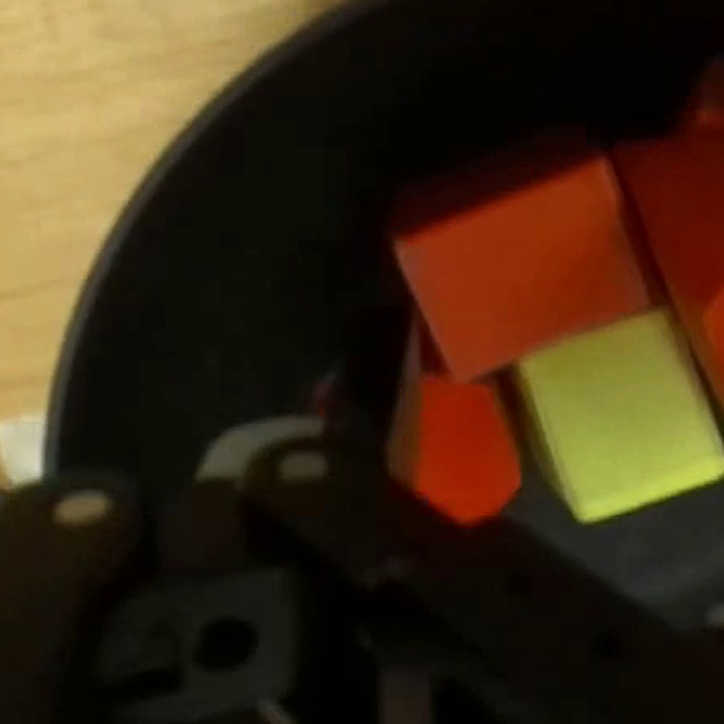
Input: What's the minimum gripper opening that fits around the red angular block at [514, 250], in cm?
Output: about 3.6 cm
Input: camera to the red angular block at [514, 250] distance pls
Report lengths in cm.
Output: about 18.9 cm
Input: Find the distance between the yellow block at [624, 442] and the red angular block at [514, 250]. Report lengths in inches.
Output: about 1.6 in
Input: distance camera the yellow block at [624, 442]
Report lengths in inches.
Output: about 8.1 in
